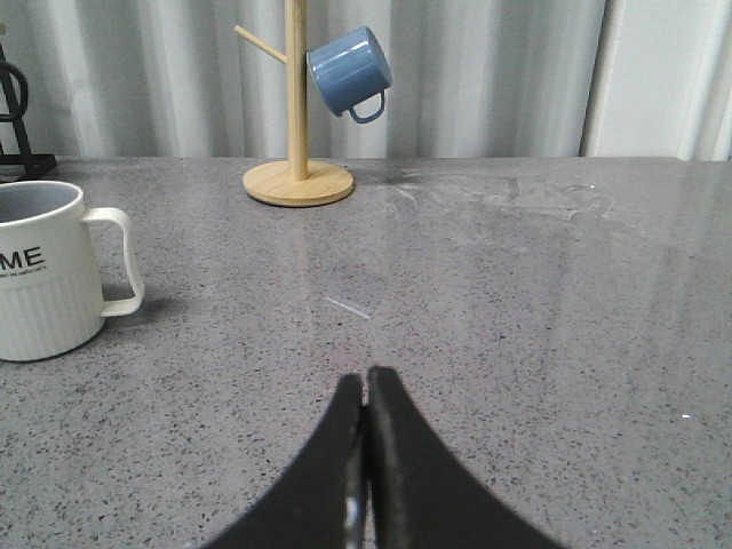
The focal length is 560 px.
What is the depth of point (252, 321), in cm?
39.5
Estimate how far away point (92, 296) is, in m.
0.366
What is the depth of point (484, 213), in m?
0.587
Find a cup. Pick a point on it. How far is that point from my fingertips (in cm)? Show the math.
Where the fingertips would meet: pixel (373, 414), depth ≈ 11.7 cm
Cup: pixel (54, 308), depth ≈ 34.4 cm
Ahead = object depth - fingertip depth = 34.4 - 11.7 = 22.7 cm
Right of the fingertips ≈ -19.3 cm
Down from the fingertips ≈ -0.4 cm
Distance = √(ahead² + right² + down²) = √(22.7² + (-19.3)² + (-0.4)²) = 29.8 cm
